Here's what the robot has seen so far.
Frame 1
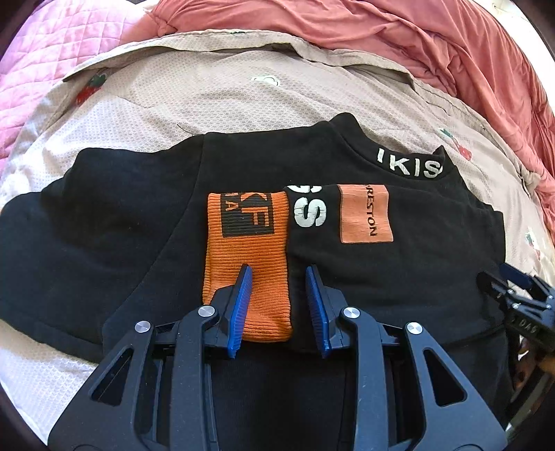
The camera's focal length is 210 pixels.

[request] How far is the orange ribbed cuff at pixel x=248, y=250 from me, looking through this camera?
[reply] 4.5 in
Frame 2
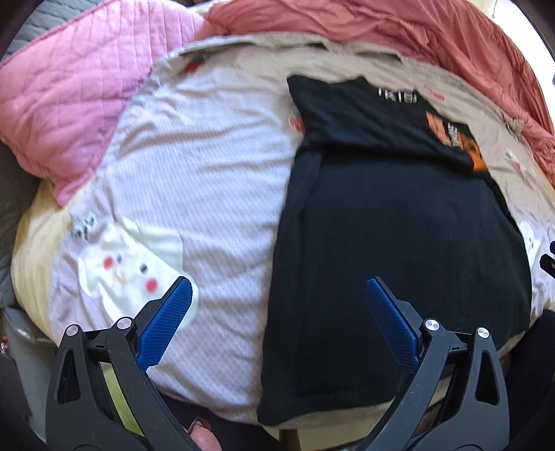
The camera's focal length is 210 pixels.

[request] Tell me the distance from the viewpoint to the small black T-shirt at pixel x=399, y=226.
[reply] 7.2 in
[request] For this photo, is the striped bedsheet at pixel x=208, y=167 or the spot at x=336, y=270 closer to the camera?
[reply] the spot at x=336, y=270
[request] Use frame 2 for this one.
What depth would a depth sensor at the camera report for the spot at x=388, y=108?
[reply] 10.4 in
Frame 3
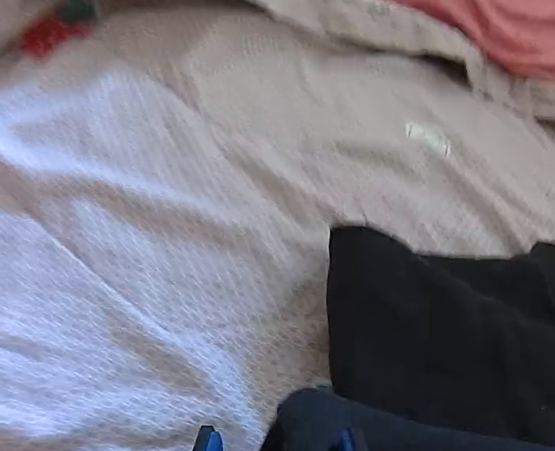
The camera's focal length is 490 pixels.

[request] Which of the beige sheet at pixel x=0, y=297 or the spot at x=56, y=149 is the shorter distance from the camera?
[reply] the beige sheet at pixel x=0, y=297
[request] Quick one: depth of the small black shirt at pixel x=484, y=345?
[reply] 7.5 in
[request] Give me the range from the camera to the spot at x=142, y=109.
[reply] 10.1 in
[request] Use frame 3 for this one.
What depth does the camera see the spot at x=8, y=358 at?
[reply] 6.2 in
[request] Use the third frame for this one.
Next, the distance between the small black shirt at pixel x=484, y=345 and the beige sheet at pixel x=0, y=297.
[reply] 7.9 in
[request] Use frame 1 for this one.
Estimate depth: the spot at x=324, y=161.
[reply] 6.0 in
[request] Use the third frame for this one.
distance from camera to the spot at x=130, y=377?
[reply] 6.7 in
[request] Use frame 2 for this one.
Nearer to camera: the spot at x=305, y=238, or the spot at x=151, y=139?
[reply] the spot at x=305, y=238
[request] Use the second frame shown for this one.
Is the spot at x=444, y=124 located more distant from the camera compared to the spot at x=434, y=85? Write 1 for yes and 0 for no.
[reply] 0
